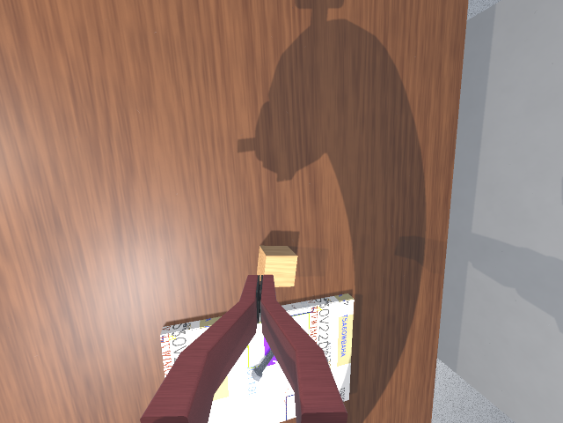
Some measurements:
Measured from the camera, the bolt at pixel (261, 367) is 11.4 inches away.
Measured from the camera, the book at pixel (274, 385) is 12.2 inches away.
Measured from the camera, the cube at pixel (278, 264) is 10.2 inches away.
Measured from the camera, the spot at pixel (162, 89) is 9.1 inches away.
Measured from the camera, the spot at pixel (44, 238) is 8.8 inches away.
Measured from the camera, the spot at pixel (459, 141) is 21.9 inches away.
